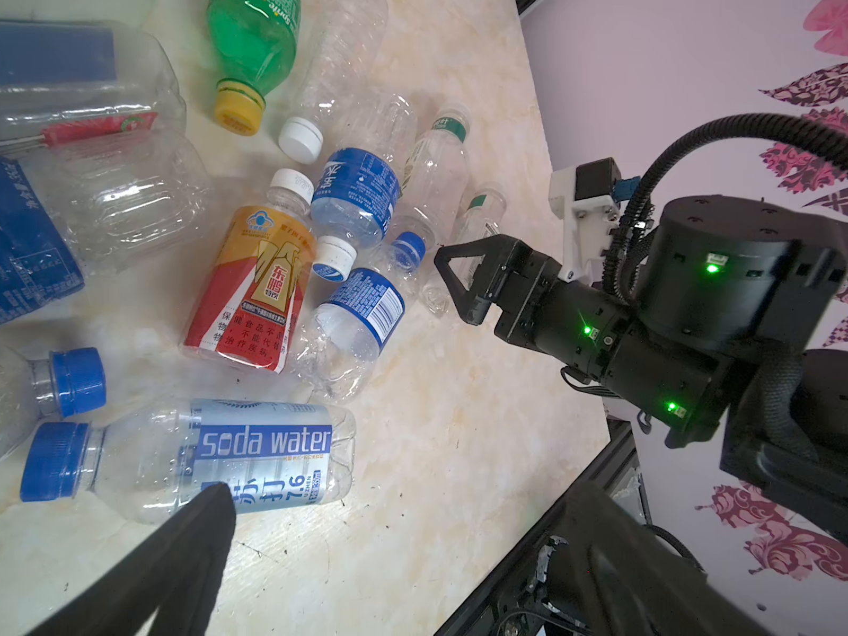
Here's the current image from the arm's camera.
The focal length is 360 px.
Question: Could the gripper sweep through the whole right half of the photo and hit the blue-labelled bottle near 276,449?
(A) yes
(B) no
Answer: B

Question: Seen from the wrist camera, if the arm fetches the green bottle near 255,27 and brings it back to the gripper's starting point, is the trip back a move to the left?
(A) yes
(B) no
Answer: B

